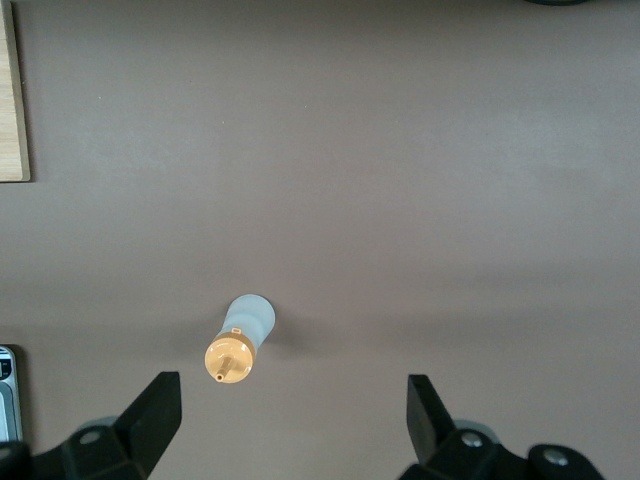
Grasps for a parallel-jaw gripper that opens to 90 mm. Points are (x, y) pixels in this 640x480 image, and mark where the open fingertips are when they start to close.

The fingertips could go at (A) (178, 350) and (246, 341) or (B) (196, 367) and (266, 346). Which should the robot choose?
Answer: B

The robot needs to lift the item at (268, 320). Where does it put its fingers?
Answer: [[197, 359], [265, 352]]

